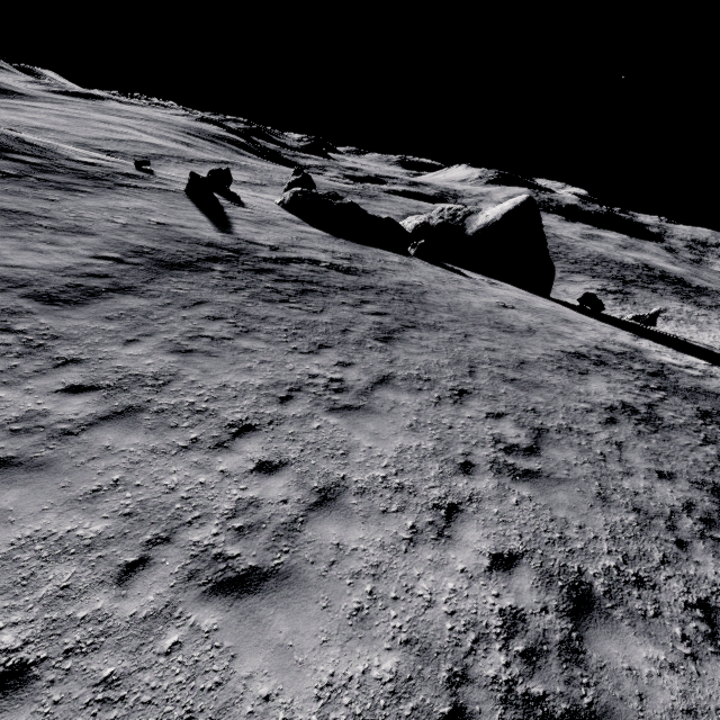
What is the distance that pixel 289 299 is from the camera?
12.7 metres

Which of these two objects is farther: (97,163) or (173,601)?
(97,163)

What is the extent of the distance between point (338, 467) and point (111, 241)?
42.9 ft

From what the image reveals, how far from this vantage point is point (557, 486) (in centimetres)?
747

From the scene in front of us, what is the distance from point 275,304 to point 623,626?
11.2 metres

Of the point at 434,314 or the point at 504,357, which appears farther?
the point at 434,314

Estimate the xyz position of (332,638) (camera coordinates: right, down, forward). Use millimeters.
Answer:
(-330, 3332, 4309)

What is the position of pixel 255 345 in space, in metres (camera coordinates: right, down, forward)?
(-2.80, -0.38, 9.70)

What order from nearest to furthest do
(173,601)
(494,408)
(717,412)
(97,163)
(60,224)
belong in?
(173,601) → (494,408) → (717,412) → (60,224) → (97,163)

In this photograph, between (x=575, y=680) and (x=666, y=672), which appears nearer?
(x=575, y=680)

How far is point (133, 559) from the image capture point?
4.59 metres

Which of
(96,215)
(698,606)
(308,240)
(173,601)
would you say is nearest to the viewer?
(173,601)

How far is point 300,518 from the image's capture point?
5594mm

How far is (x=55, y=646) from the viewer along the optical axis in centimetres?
373

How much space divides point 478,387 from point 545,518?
4210 mm

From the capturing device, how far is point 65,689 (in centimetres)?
348

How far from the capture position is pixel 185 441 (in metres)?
6.41

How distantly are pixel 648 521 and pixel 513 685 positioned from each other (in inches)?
192

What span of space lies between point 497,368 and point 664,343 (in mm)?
15788

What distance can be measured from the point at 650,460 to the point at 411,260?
16183 mm

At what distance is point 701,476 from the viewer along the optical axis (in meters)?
8.84

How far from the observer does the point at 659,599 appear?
18.7 feet

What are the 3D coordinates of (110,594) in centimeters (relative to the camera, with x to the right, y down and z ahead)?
(-292, 275, 422)
